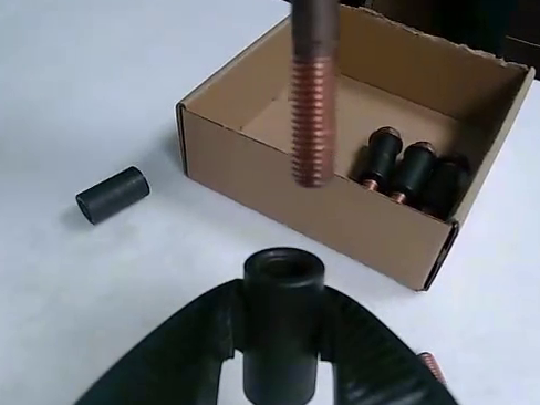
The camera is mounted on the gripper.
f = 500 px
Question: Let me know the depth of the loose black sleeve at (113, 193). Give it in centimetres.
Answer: 26.9 centimetres

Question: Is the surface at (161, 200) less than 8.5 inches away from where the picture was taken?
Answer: nope

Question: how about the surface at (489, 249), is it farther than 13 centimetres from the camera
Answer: yep

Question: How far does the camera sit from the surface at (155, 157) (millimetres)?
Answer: 308 millimetres

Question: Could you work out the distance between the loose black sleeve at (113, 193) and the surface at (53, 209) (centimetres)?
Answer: 3.5 centimetres

